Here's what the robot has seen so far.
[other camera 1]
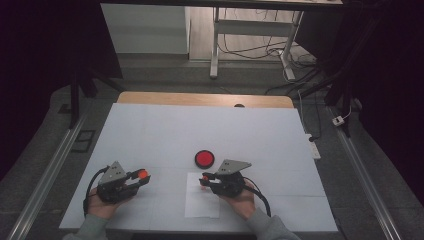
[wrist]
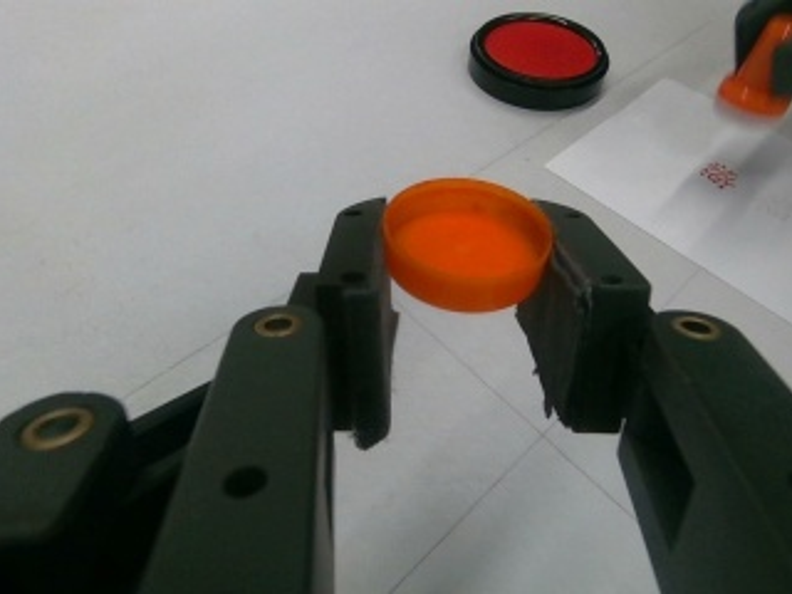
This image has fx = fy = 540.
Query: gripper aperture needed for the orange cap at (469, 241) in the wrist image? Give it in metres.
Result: About 0.030 m
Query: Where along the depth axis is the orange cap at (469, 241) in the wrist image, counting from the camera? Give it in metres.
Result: About 0.103 m
